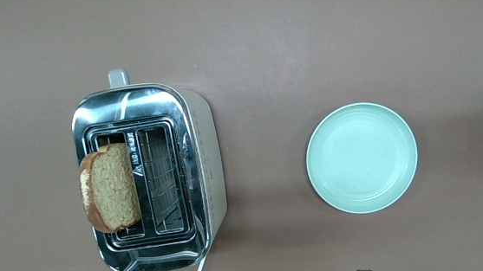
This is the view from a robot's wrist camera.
The toaster at 164,123 has a depth from the camera of 42.1 cm.
Straight-line distance, the toaster at 164,123 to the toast slice at 107,186: 10.2 cm.
A ruler laid along the toast slice at 107,186 would read about 10.2 cm.
